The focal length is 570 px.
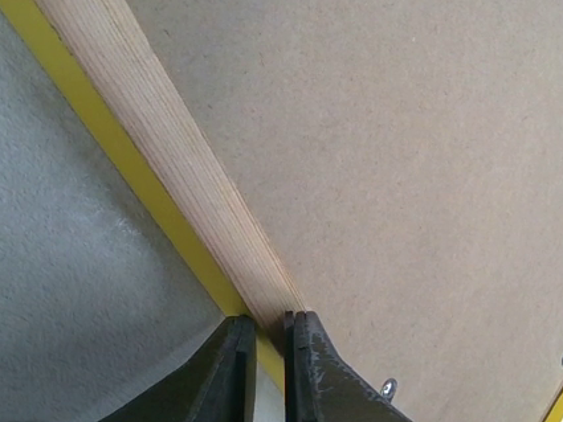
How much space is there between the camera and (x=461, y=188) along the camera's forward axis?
0.674 ft

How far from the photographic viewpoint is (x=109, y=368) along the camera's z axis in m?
0.14

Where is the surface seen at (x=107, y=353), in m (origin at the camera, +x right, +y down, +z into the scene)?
(-0.042, 0.034, 0.137)

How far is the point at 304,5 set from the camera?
0.15 metres

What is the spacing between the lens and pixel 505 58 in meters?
0.21

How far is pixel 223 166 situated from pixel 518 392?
19.4cm

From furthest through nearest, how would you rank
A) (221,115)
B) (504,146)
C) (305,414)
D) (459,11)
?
(504,146) > (459,11) > (221,115) > (305,414)

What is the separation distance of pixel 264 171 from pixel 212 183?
1.00 inches

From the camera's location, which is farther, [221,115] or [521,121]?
[521,121]

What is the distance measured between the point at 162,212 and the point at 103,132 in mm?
23

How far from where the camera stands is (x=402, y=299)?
194 mm

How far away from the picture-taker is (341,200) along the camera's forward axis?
0.17 meters

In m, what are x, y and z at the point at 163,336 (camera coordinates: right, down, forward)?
(-0.030, 0.032, 0.146)

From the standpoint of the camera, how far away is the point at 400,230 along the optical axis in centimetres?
18.8

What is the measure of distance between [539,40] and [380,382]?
0.15 meters

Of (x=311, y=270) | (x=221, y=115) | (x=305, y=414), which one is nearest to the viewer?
(x=305, y=414)

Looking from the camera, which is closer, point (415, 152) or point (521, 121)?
point (415, 152)

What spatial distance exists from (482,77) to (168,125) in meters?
0.13

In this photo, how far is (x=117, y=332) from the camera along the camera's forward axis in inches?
5.42

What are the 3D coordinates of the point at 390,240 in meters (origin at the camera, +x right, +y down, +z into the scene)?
(0.036, 0.010, 0.185)

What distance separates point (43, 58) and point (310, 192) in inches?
3.02

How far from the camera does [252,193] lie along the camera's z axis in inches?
5.91

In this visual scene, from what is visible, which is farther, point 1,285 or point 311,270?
point 311,270
